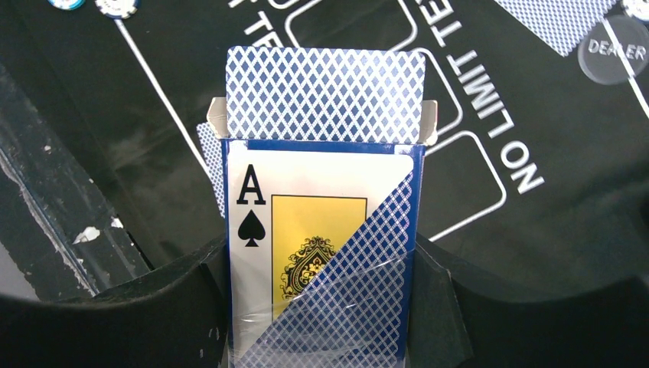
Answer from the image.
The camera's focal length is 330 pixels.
- Of the two, point (272,257) and point (347,37), which is closest to the camera?
= point (272,257)
- Compare the depth of point (415,107) and point (559,259). Which is farther?
= point (559,259)
- distance camera point (337,330)
Give it in inches. Just the number.
= 4.5
- How far does the camera sit from point (311,218), in inches? Just the number.
= 4.3
- How far away from the viewer does point (391,269) sit, in inches? Just the number.
= 4.4
- Not the pixel distance, the real one: how far is point (559,259) from point (337,330), in inches? Just the number.
= 10.3
